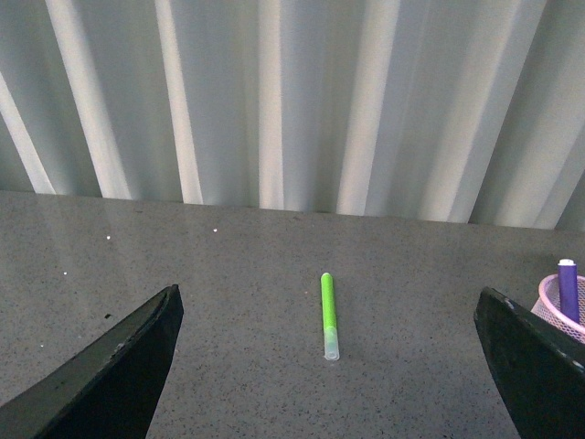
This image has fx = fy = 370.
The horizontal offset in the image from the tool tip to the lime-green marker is 37 mm to the right.
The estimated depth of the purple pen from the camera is 376 mm.
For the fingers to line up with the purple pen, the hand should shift 279 mm to the right.
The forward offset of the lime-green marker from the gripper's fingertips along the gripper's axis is 239 mm.
